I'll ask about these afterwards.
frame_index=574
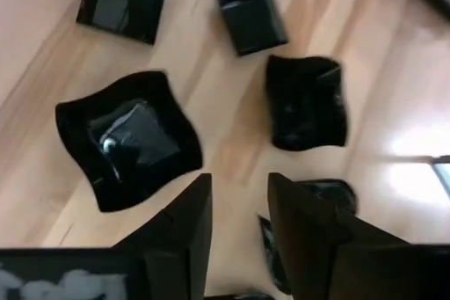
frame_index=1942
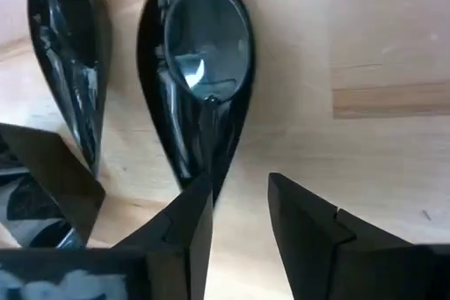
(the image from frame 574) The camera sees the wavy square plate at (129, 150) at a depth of 21.2 cm.
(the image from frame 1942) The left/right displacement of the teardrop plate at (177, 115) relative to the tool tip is 2.8 cm left.
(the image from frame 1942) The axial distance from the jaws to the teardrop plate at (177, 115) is 1.7 cm.
